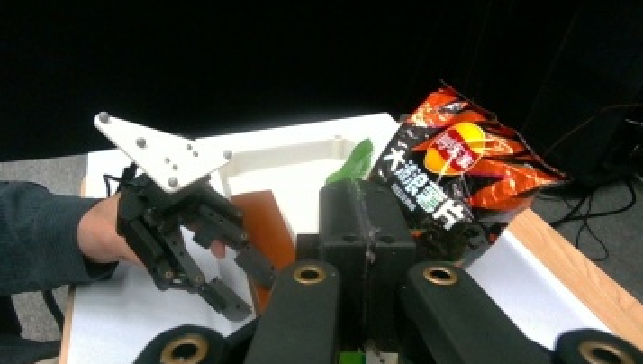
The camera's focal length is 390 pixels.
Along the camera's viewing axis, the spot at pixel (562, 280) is 465 mm out.
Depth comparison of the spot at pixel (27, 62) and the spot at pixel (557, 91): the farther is the spot at pixel (557, 91).
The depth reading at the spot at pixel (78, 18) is 1097 mm.
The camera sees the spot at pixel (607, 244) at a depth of 1400 mm.
